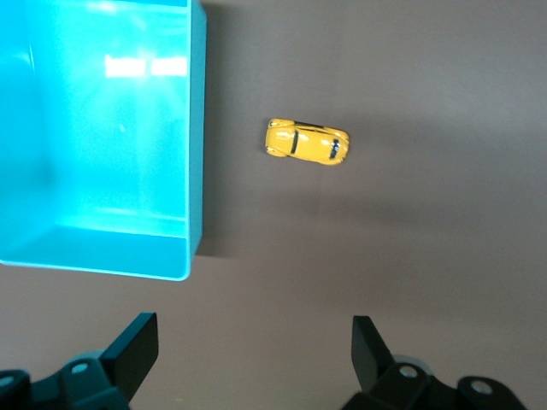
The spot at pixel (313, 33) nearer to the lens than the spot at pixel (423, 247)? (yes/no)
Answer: Yes.
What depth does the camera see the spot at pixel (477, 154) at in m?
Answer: Around 0.431 meters.
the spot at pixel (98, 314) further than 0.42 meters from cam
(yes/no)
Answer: Yes.
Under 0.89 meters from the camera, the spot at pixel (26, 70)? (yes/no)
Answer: Yes.
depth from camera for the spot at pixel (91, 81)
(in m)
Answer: 0.416 meters or so.
